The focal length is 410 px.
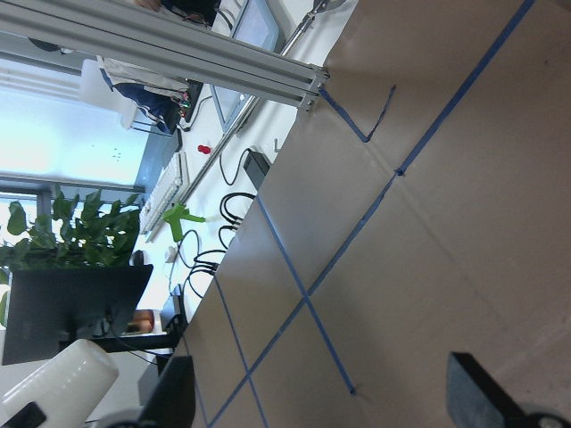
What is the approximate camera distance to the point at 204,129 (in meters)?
1.18

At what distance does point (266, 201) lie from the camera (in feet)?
2.50

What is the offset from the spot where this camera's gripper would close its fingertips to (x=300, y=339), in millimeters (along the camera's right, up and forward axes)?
(8, -140, 495)

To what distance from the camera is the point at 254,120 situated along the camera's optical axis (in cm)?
95.6

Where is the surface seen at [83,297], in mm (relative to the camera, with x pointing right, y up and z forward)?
(-517, -211, 1050)

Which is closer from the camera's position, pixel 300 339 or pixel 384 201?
pixel 384 201

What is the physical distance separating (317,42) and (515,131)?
0.48m

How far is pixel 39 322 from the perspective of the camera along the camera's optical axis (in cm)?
106.0

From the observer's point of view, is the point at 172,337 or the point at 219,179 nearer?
the point at 219,179

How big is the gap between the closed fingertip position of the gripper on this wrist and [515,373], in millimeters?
314

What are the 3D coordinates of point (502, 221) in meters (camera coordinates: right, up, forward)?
(0.209, -0.007, 0.402)

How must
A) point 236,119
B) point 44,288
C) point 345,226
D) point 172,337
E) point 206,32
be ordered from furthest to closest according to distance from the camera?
point 172,337 → point 44,288 → point 236,119 → point 345,226 → point 206,32

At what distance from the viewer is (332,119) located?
0.62m

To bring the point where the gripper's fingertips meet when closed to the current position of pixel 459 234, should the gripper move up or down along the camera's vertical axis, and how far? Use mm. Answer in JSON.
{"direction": "up", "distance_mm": 36}

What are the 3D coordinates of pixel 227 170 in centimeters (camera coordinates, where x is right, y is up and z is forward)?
(-15.4, 11.0, 105.6)

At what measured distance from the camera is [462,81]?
0.45 metres

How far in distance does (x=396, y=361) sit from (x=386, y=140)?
0.896ft

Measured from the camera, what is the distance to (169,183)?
1.33 metres

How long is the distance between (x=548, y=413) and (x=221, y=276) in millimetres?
652

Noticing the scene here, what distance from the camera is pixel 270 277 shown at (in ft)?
2.42

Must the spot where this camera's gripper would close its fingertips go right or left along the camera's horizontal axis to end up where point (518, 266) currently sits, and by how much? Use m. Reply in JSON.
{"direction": "right", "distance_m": 0.204}

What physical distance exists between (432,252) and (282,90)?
0.32 meters

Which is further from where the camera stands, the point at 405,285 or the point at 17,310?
the point at 17,310

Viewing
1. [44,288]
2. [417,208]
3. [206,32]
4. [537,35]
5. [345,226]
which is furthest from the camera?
[44,288]

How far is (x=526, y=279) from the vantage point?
380 mm

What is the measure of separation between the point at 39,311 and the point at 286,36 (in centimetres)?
88.5

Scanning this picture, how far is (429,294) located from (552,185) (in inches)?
6.68
